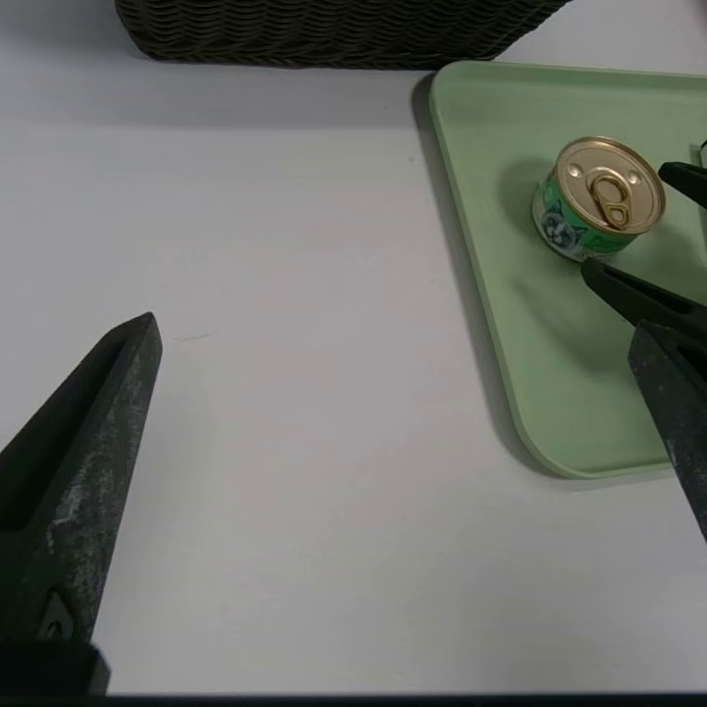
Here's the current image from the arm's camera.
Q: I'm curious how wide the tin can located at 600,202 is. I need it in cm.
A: 7.4 cm
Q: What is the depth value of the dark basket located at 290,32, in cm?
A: 35.1 cm
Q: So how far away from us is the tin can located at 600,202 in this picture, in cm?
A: 34.0 cm
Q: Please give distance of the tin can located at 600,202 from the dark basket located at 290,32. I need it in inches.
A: 7.7 in
